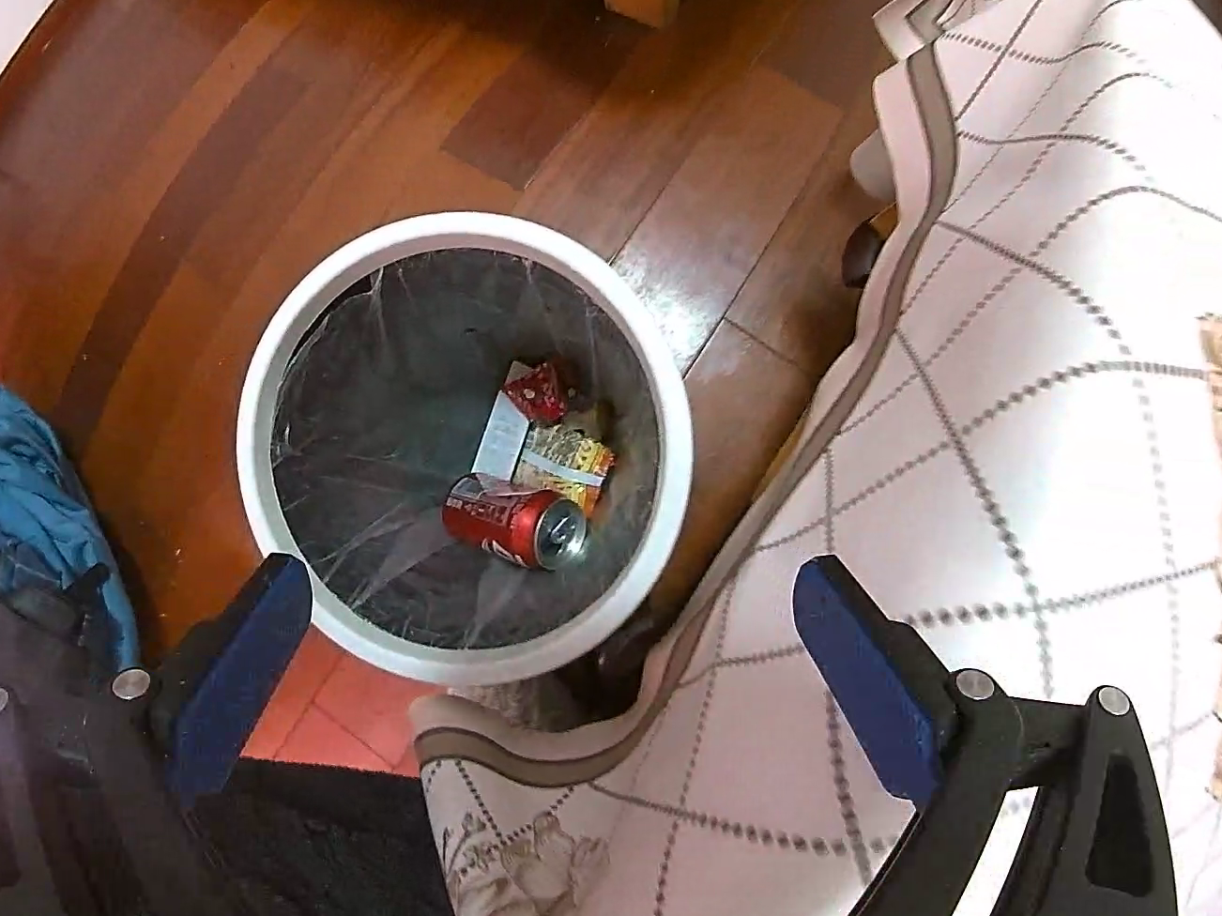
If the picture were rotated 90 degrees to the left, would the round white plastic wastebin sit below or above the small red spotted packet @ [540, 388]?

Below.

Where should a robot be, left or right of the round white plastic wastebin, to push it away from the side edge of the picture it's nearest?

Left.

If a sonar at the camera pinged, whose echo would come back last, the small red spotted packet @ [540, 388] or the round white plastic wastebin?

The small red spotted packet.

